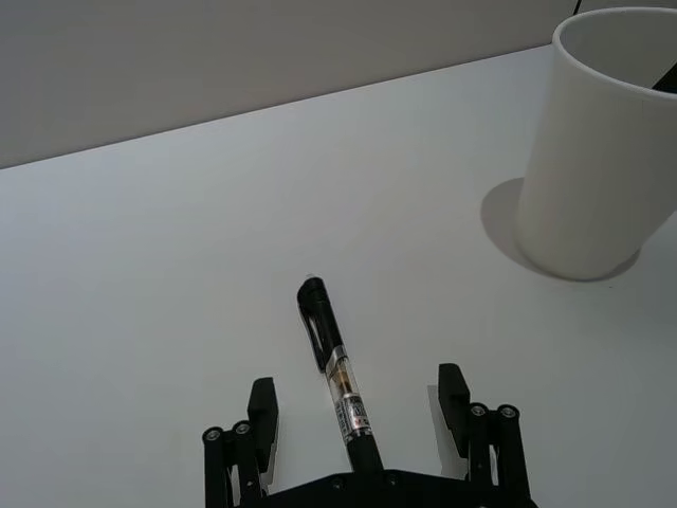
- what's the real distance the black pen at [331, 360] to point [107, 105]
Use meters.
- 0.253 m.
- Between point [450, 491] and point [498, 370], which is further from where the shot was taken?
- Point [498, 370].
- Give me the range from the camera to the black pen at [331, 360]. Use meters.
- 0.190 m.
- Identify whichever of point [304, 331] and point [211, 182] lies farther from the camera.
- Point [211, 182].
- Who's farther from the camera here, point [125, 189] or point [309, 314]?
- Point [125, 189].
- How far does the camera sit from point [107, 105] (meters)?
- 0.302 m.
